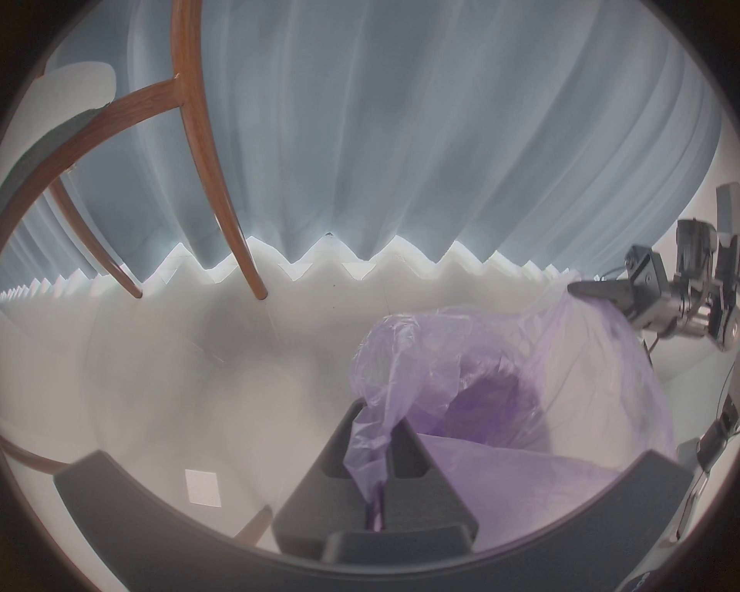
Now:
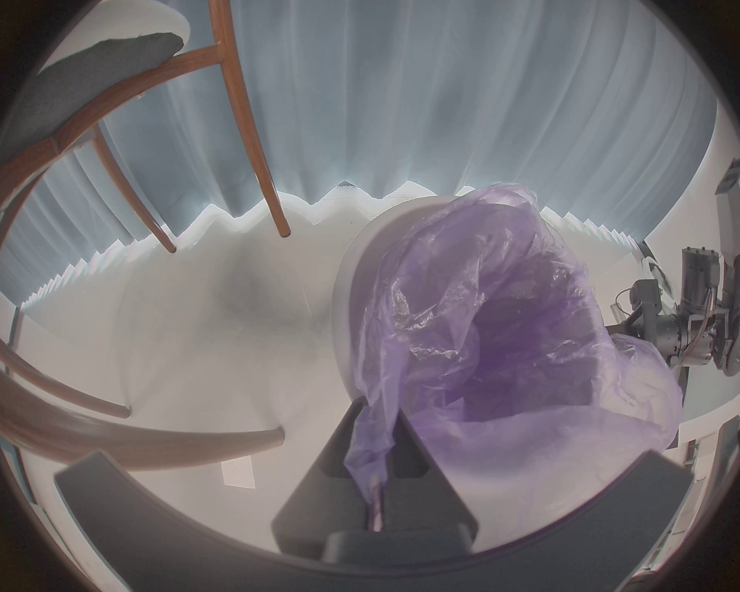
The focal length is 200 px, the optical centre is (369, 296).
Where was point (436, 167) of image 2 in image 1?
[429, 227]
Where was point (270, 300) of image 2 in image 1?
[246, 378]
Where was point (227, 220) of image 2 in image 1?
[198, 269]
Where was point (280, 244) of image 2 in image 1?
[256, 308]
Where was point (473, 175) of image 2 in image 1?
[464, 231]
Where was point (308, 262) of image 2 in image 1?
[287, 335]
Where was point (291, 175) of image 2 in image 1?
[270, 228]
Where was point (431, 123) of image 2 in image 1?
[431, 181]
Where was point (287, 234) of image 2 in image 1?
[263, 296]
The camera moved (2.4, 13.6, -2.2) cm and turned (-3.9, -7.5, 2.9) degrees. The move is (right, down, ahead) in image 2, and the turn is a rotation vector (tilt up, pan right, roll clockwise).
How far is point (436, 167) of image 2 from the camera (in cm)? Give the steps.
Match in image 1: (429, 227)
Lens distortion: too large to triangulate
Depth by eye: about 48.1 cm
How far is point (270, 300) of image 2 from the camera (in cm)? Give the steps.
Match in image 1: (246, 378)
Lens distortion: too large to triangulate
Depth by eye: about 38.7 cm
